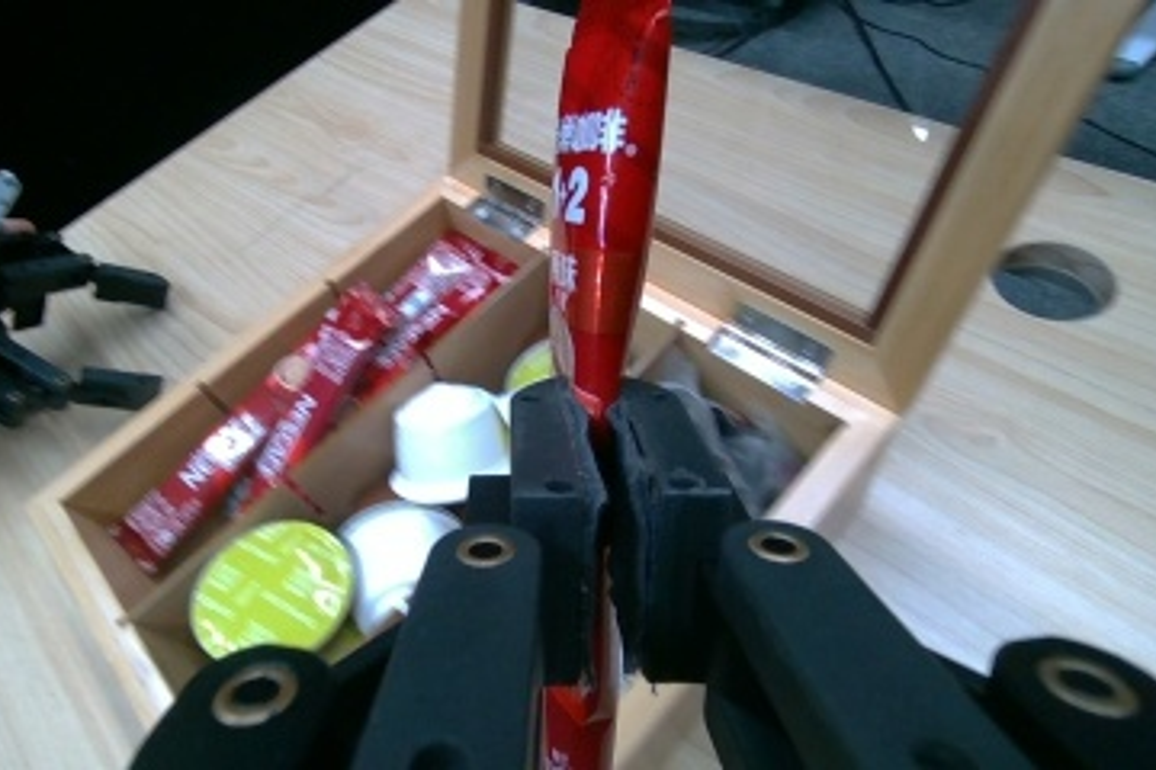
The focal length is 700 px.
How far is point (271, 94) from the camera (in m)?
0.56
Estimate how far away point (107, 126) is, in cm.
101.5
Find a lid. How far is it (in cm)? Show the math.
Pixel: (277, 582)
Opposite edges: (195, 592), (352, 581)
Size in pixels = √((352 - 195)² + (592 - 581)²) = 157 px
Actual size ≈ 5.4 cm
Distance = focal length × actual size / size in pixels = 700 × 5.4 / 157 = 24.1 cm
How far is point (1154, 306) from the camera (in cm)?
30.6
